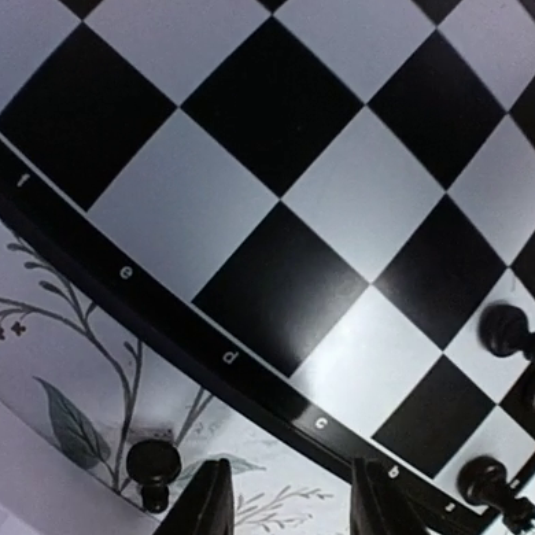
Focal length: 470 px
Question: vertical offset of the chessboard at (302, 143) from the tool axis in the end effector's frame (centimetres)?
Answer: up: 6

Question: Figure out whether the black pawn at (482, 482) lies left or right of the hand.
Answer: right

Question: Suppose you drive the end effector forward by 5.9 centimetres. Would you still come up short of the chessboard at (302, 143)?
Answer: No.

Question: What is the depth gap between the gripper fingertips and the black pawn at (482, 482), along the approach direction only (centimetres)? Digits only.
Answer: 2

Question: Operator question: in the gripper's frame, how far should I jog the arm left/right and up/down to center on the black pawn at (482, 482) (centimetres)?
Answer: right: 6, down: 4

